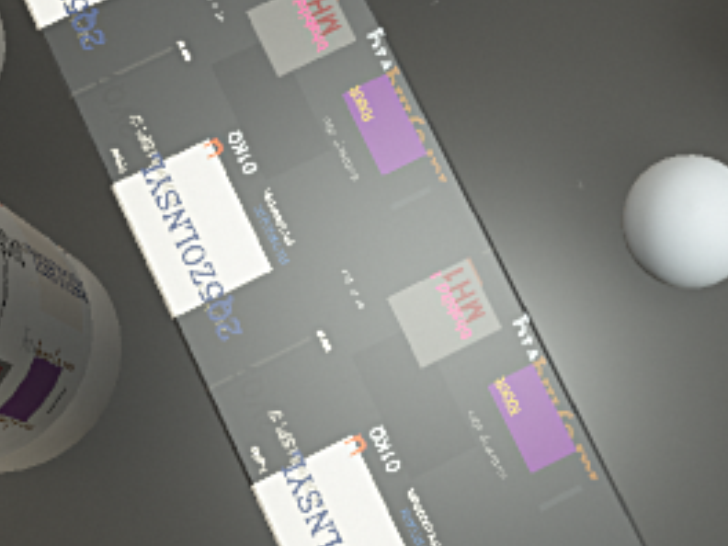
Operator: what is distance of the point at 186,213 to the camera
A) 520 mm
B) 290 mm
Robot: B
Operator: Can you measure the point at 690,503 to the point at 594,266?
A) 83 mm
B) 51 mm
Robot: A
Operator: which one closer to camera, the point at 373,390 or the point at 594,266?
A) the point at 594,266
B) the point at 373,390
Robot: B
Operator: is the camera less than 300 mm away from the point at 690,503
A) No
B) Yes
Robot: A
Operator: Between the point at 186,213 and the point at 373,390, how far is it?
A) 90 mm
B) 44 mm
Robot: B
